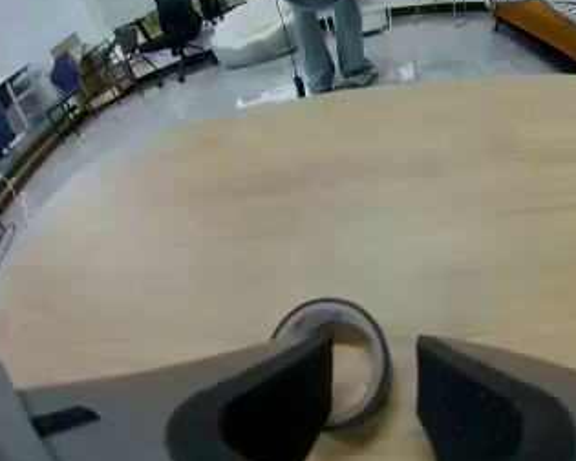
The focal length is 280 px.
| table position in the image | column 538, row 214 |
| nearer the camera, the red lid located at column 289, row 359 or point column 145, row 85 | Not in this picture |
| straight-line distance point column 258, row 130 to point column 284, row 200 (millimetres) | 118 |
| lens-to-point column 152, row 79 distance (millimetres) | 3033 |
